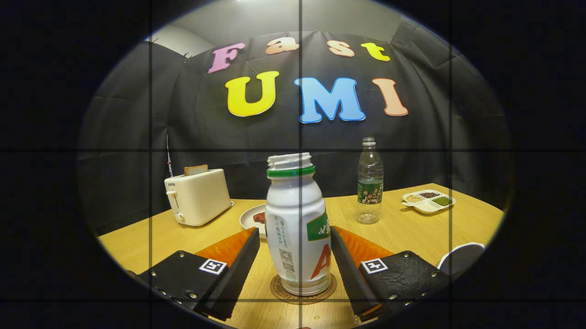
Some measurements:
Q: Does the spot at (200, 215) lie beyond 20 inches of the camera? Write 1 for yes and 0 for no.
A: 0
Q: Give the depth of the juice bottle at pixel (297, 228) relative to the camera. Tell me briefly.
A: 3.7 inches from the camera.
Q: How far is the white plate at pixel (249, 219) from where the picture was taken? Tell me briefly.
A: Depth: 11.4 inches.
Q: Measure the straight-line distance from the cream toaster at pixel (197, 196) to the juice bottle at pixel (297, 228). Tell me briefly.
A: Roughly 11.2 inches.
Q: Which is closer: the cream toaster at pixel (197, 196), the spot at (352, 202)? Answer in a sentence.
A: The closer one is the cream toaster at pixel (197, 196).
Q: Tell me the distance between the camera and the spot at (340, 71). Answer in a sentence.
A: That's 24.0 inches.
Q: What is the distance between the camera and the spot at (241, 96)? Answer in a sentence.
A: The spot at (241, 96) sits about 25.1 inches away.
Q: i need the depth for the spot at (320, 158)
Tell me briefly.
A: Approximately 25.7 inches.
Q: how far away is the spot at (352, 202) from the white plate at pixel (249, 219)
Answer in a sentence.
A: It's about 10.8 inches.
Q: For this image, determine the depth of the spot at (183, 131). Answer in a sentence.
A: It's 26.1 inches away.
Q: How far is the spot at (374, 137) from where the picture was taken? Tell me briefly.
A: 25.1 inches or so.
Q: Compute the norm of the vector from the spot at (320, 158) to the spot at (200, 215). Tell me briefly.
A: roughly 20.7 inches
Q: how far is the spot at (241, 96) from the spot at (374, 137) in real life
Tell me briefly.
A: Estimated: 27.6 inches.
